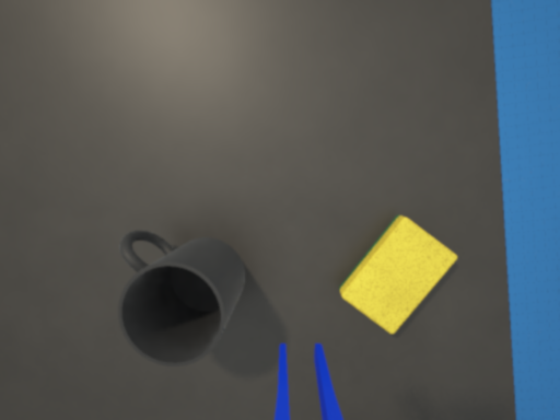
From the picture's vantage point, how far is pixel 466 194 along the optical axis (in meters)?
0.331

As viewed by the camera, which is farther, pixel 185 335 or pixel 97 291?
pixel 97 291

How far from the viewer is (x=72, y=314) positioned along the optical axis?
36.5cm

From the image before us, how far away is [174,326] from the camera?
307 mm

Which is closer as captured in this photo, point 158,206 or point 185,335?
point 185,335

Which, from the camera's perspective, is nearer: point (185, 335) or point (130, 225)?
point (185, 335)

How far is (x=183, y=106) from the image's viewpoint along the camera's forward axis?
1.104 feet

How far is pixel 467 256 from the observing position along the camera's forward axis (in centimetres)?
33.7

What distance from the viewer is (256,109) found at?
333 millimetres

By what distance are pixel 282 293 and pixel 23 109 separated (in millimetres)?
340

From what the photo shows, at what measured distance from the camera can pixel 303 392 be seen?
361 mm

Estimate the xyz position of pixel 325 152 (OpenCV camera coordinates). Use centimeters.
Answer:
(4.7, -5.9, 33.4)

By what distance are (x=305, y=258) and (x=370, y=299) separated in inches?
3.00

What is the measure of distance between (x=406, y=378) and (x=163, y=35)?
1.463ft

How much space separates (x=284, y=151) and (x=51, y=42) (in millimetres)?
268

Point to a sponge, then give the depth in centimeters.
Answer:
[396, 273], 31.7 centimeters

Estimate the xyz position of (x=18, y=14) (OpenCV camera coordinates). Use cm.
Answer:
(-27.2, -20.3, 33.5)

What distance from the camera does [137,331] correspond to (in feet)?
0.873
